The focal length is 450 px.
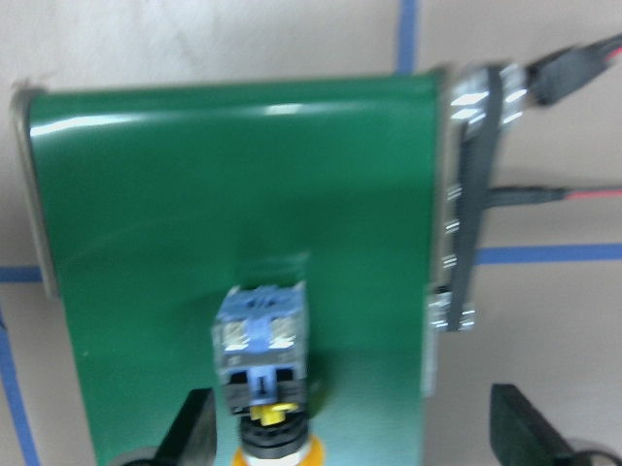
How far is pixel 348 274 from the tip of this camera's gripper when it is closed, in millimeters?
46

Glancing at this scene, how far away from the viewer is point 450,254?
0.194m

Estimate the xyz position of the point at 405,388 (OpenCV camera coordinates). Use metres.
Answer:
(0.040, 0.067, 0.195)

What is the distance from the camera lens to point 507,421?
0.130 metres

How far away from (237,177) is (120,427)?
5.01 inches

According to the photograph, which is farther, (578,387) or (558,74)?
(578,387)

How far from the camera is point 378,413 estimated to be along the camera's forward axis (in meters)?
0.199

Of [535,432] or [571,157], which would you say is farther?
[571,157]

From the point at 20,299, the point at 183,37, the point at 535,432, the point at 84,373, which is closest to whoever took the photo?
the point at 535,432

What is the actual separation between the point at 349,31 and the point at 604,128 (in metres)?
0.140

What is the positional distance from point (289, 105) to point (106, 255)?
0.304ft

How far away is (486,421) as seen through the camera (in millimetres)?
284

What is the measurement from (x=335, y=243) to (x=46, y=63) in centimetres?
17.7

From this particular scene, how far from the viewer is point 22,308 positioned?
0.871 ft

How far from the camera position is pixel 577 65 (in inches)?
8.28

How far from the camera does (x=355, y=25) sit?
21.9 centimetres

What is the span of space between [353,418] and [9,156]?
22.3 centimetres

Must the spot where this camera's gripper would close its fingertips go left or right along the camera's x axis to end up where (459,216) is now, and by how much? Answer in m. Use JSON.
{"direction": "right", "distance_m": 0.047}

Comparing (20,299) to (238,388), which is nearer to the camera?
(238,388)

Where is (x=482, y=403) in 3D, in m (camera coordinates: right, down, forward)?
(0.105, 0.105, 0.280)

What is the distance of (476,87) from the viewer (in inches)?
6.33

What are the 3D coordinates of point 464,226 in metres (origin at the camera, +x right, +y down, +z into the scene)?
(0.062, -0.003, 0.187)

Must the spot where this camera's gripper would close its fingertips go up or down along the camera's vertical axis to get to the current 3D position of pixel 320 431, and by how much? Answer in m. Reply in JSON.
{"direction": "down", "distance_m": 0.031}

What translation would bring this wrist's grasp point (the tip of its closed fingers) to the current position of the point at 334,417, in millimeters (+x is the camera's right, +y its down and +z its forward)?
(-3, 24, 40)

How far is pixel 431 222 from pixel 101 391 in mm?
158

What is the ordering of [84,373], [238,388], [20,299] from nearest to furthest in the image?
[238,388] < [84,373] < [20,299]

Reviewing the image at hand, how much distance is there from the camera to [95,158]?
16.7 cm
